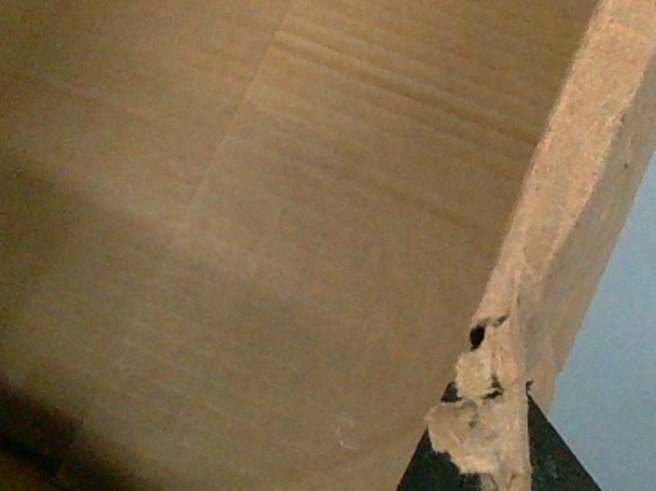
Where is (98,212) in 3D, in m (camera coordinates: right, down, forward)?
(-0.090, -0.013, 0.300)

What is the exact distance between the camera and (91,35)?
0.326 metres

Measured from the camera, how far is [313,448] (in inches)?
10.20

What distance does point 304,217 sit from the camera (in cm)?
28.2

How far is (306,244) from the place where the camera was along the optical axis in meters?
0.279

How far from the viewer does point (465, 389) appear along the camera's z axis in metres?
0.082

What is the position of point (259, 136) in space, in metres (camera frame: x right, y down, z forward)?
(-0.027, -0.044, 0.295)

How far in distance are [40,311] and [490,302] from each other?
0.831 feet

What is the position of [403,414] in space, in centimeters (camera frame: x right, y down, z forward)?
(2.7, 6.0, 25.7)

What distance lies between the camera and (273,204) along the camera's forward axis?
0.286 metres

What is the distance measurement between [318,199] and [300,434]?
0.088m

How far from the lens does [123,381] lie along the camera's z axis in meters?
0.279

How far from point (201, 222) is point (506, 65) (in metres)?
0.135

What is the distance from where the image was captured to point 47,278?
0.297 meters

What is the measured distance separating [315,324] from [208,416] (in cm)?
5.0

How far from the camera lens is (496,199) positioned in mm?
270

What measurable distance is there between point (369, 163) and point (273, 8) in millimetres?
84

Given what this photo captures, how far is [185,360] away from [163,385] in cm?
1.2
